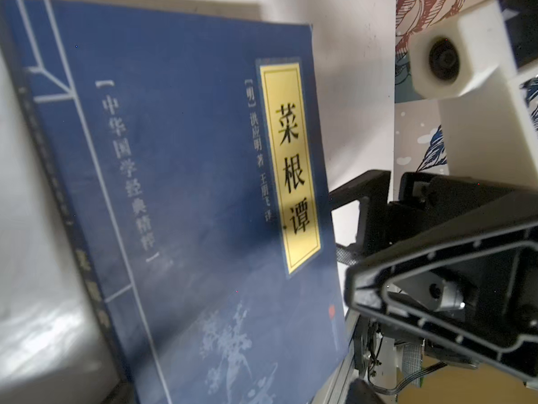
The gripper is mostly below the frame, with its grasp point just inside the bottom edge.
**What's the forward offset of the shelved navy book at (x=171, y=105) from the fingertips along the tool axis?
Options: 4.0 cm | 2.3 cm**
4.0 cm

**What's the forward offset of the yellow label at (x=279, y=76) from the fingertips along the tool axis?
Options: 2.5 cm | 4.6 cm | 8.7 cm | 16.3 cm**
8.7 cm

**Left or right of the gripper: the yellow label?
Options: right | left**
right

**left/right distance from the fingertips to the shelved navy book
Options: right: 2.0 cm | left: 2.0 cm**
left: 2.0 cm

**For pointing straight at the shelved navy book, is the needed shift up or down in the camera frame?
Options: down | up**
up

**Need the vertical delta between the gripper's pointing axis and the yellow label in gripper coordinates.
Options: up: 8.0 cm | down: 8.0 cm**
up: 8.0 cm

